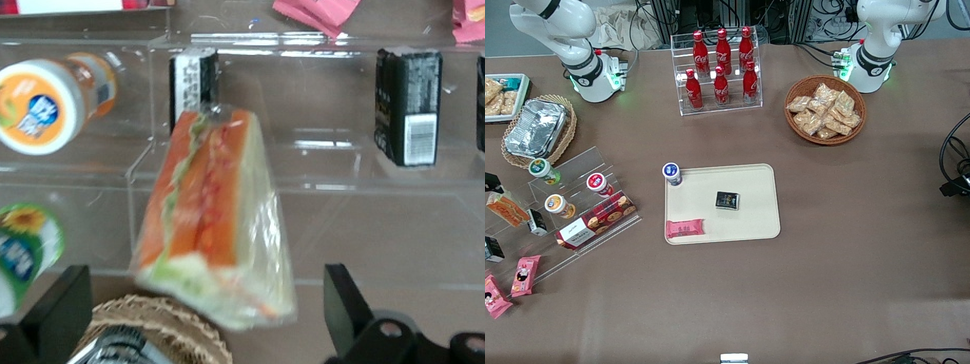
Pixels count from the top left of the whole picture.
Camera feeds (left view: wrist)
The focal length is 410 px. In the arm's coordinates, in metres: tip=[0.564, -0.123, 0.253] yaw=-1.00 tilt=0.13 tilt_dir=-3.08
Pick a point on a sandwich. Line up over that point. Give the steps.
Sandwich: at (212, 217)
Spot straight below the gripper: (211, 268)
Gap right in the picture ≈ -0.002 m
Gap up in the picture ≈ 0.011 m
Picture right, in the arm's axes = (cos(yaw), sin(yaw)) = (cos(-1.00), sin(-1.00)) = (0.540, -0.841)
Picture up, in the arm's axes = (-sin(yaw), cos(yaw)) = (0.841, 0.540)
Move = gap right · picture right + gap up · picture up = -0.002 · (0.540, -0.841) + 0.011 · (0.841, 0.540) = (0.008, 0.008) m
New position = tip + move = (0.564, -0.123) + (0.008, 0.008) = (0.572, -0.115) m
Distance to move = √(0.008² + 0.008²) = 0.011 m
Lined up to begin with (within 0.02 m)? 0.011 < 0.02, so yes
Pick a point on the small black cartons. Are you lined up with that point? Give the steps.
Small black cartons: at (408, 107)
Spot straight below the gripper: (211, 268)
Gap right in the picture ≈ 0.111 m
Gap up in the picture ≈ 0.039 m
Picture right, in the arm's axes = (cos(yaw), sin(yaw)) = (cos(-1.00), sin(-1.00)) = (0.540, -0.841)
Picture up, in the arm's axes = (-sin(yaw), cos(yaw)) = (0.841, 0.540)
Move = gap right · picture right + gap up · picture up = 0.111 · (0.540, -0.841) + 0.039 · (0.841, 0.540) = (0.093, -0.072) m
New position = tip + move = (0.564, -0.123) + (0.093, -0.072) = (0.657, -0.195) m
Distance to move = √(0.093² + (-0.072)²) = 0.118 m
Lined up (within 0.02 m)? 0.118 ≥ 0.02, so no
